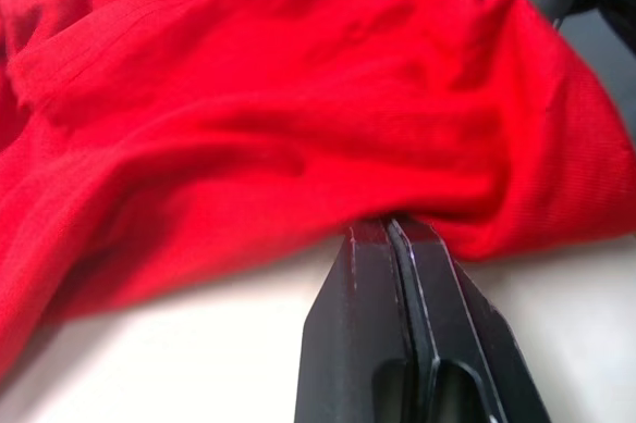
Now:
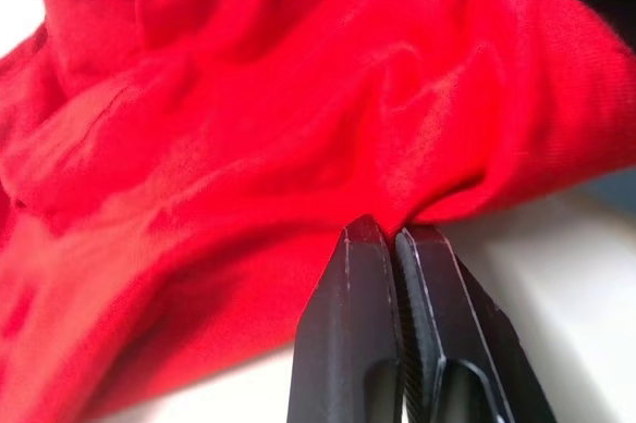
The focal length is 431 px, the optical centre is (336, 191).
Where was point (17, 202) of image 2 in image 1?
[24, 107]
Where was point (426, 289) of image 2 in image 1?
on the gripper
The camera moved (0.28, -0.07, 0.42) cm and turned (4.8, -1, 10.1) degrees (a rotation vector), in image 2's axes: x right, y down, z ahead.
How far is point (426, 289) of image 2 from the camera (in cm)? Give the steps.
Match in image 1: it moves with the camera, so can't triangulate
Estimated depth ≈ 6.7 cm
